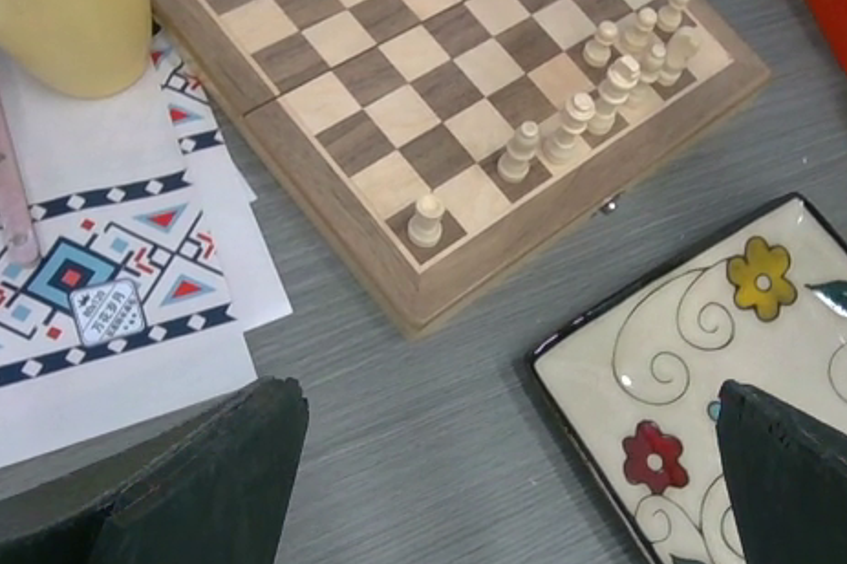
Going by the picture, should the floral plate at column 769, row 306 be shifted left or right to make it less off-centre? left
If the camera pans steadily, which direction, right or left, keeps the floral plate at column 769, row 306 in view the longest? right
